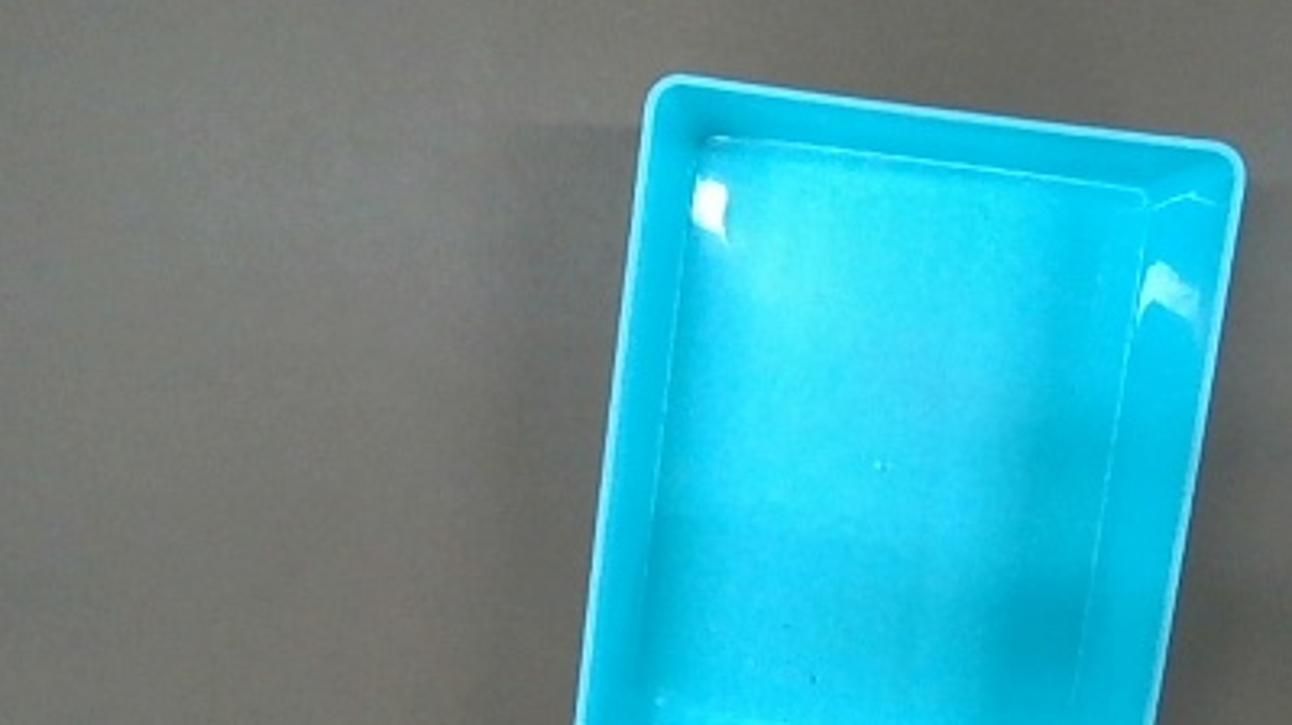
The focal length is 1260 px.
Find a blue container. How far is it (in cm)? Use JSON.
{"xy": [918, 331], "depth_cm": 60.9}
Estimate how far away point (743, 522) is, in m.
0.621
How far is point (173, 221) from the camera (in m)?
0.610
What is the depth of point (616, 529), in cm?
54.4
